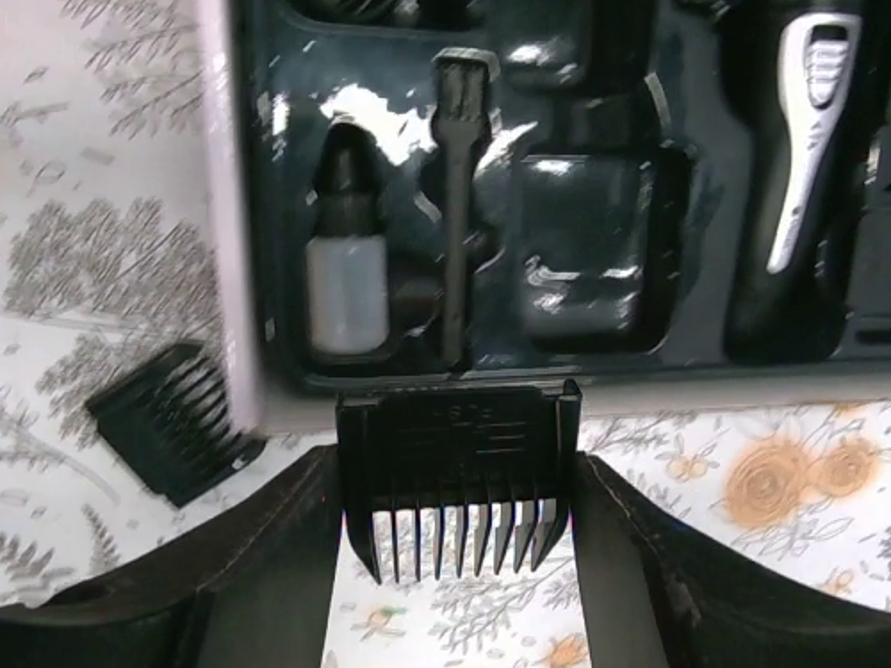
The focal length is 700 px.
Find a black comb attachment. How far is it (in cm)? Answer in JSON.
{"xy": [163, 415], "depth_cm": 23.5}
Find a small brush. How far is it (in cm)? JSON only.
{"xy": [460, 127], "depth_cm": 18.5}
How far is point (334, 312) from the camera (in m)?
0.19
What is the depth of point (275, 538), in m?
0.10
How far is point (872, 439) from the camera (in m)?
0.32
